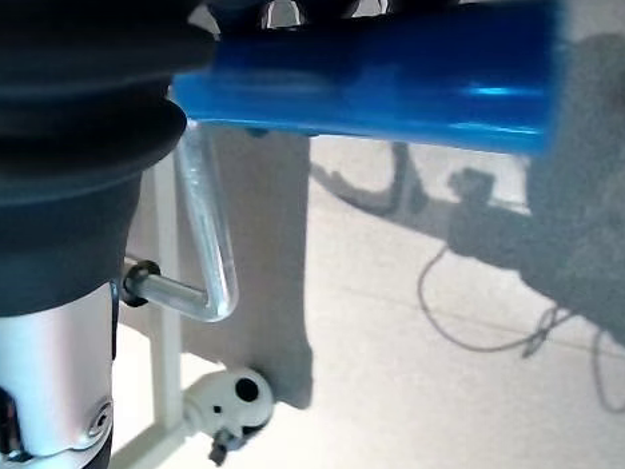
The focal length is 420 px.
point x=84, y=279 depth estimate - 7.5 cm.
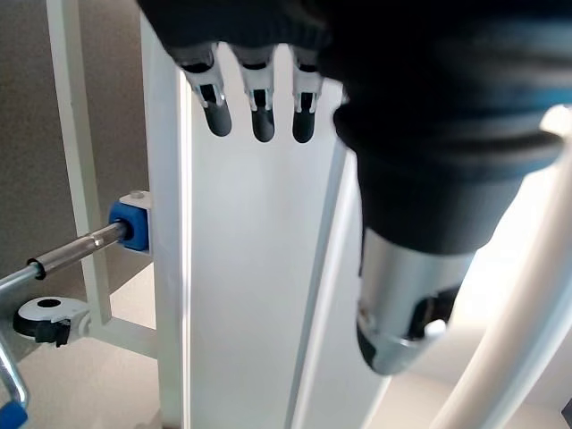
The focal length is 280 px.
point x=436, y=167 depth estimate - 5.6 cm.
